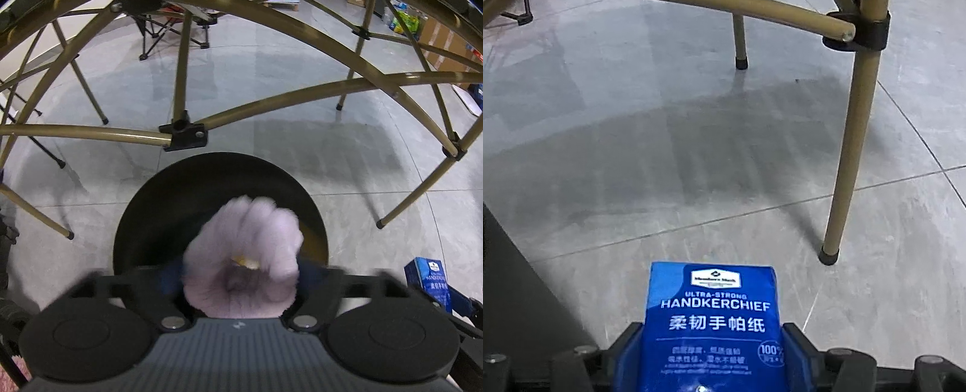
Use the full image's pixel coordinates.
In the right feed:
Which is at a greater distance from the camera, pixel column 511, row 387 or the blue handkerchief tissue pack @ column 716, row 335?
The blue handkerchief tissue pack @ column 716, row 335.
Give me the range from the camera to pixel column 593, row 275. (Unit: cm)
~50.9 centimetres.
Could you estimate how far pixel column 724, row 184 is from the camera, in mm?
~589 millimetres.
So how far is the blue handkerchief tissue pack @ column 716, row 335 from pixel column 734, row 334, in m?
~0.006 metres.
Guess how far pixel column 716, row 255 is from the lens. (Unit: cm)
~51.8 centimetres.
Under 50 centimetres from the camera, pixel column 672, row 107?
No.
